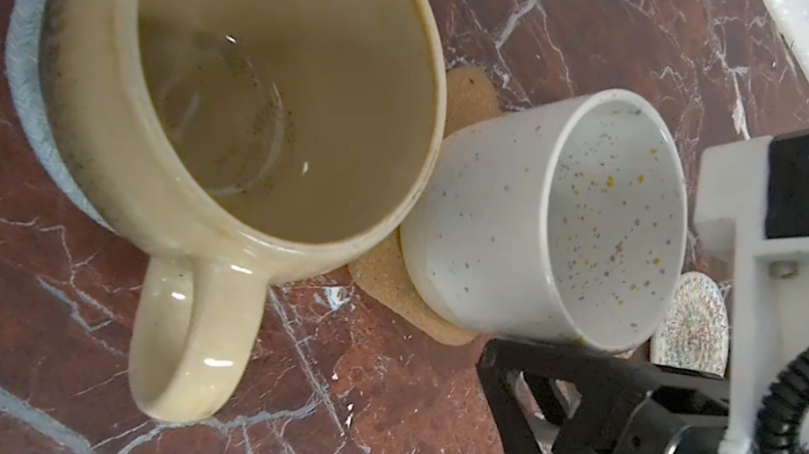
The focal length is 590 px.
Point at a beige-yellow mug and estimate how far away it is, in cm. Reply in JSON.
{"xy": [241, 50], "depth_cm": 21.0}
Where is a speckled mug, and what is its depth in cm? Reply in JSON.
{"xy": [586, 222], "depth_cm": 27.2}
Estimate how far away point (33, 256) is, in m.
0.19
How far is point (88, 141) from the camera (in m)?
0.13
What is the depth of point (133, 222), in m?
0.14
